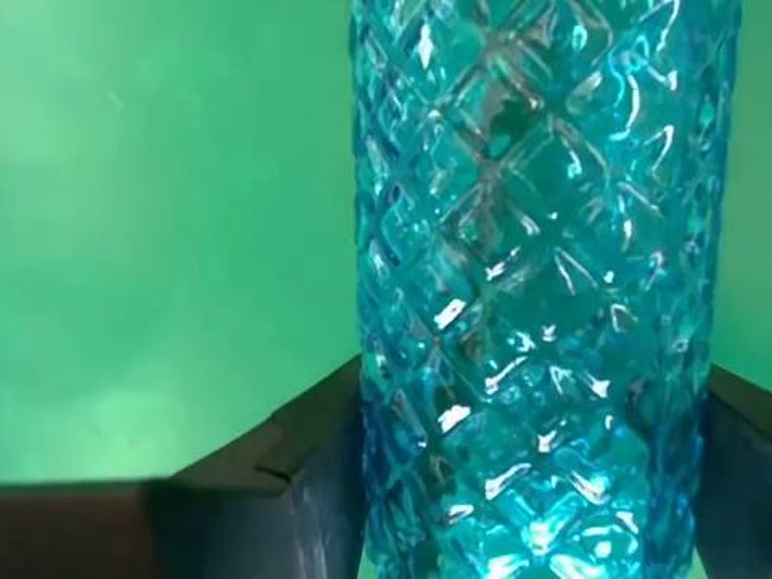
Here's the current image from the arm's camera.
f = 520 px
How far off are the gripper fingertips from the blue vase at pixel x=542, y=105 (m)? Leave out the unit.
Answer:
0.061
